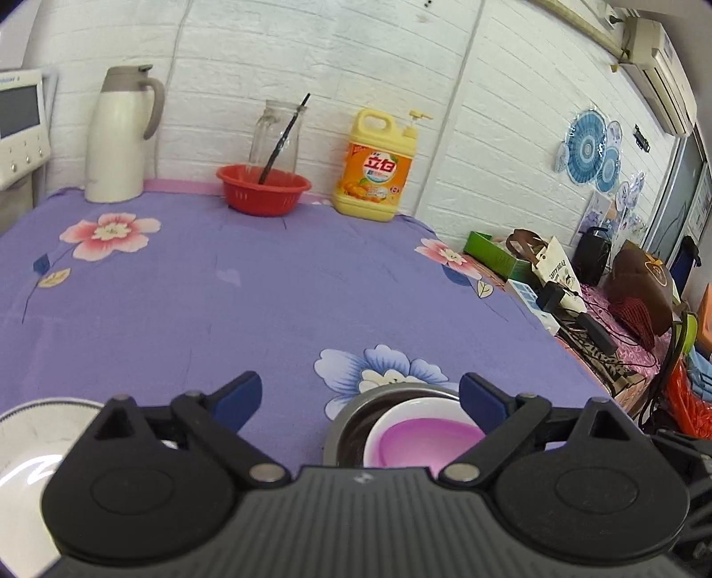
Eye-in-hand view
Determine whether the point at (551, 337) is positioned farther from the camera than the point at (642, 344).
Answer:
No.
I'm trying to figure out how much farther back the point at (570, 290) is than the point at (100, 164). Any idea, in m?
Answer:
0.485
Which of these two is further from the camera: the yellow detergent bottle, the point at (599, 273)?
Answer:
point at (599, 273)
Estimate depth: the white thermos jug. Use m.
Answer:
0.398
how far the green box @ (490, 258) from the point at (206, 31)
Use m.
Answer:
0.915
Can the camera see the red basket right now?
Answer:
Yes.
